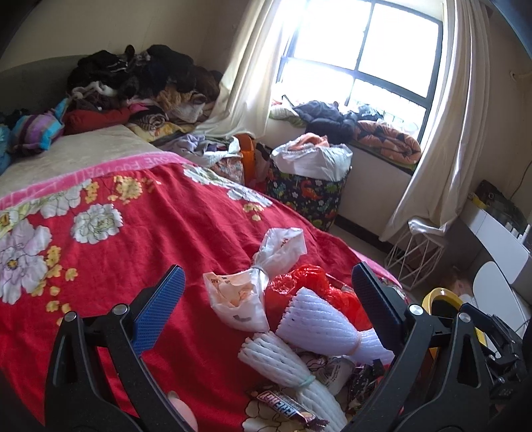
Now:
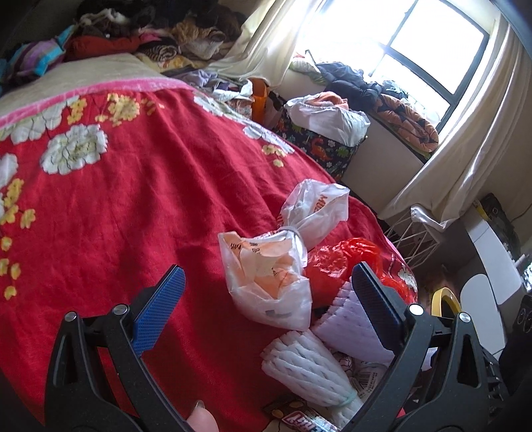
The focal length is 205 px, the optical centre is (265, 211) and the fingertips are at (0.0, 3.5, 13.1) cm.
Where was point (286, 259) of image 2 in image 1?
[249, 286]
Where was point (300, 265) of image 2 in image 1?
[260, 288]
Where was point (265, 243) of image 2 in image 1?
[232, 276]
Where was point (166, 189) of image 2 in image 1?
[171, 250]
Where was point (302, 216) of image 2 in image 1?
[265, 257]
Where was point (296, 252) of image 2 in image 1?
[257, 281]
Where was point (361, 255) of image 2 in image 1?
[306, 276]
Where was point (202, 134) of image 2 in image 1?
[193, 203]
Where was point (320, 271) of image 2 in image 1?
[273, 291]
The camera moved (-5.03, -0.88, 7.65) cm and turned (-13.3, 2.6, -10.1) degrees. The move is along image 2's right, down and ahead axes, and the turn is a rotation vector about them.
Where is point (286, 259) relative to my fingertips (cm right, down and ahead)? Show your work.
In image 1: (249, 286)
Lens distortion: small
With the camera's turn undone = (249, 286) rotated by (13.3, -2.6, 10.1) degrees = (232, 231)
Disparity in x = 232 − 286 = -54 px
Pixels from centre = 232 − 265 = -33 px
Depth = (focal length × move right − pixels from centre × move ahead) / disparity = (205 × (-5.03) − (-33) × 7.65) / (-54) = (-1031.15 − (-252.45)) / (-54) = -778.7 / (-54) = 14.4 cm
Right of the camera = (x − centre x) × depth / focal length = (286 − 265) × 14.4 / 205 = 1.5 cm
Down from the camera = (y − centre y) × depth / focal length = (259 − 211) × 14.4 / 205 = 3.4 cm
From the fingertips = (right, down, depth) − fingertips = (1.5, 3.4, 14.4) − (0.0, 3.5, 13.1) = (1.5, -0.1, 1.3) cm
Would closing now pinch that exact spot? maybe
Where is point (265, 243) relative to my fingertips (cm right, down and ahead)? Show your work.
In image 1: (232, 276)
Lens distortion: small
With the camera's turn undone = (232, 276) rotated by (13.3, -2.6, 10.1) degrees = (217, 220)
Disparity in x = 217 − 265 = -48 px
Pixels from centre = 217 − 265 = -48 px
Depth = (focal length × move right − pixels from centre × move ahead) / disparity = (205 × (-5.03) − (-48) × 7.65) / (-48) = (-1031.15 − (-367.2)) / (-48) = -663.95 / (-48) = 13.8 cm
Right of the camera = (x − centre x) × depth / focal length = (265 − 265) × 13.8 / 205 = 0.0 cm
Down from the camera = (y − centre y) × depth / focal length = (243 − 211) × 13.8 / 205 = 2.2 cm
From the fingertips = (right, down, depth) − fingertips = (0.0, 2.2, 13.8) − (0.0, 3.5, 13.1) = (0.0, -1.3, 0.7) cm
Would closing now pinch that exact spot? maybe
